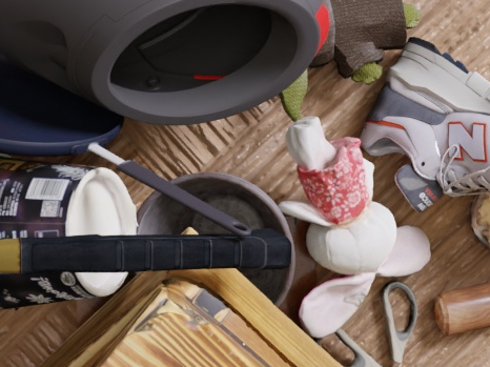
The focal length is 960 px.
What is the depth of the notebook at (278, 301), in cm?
91.0
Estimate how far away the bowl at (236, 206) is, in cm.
84.8
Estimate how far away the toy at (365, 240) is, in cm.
86.6
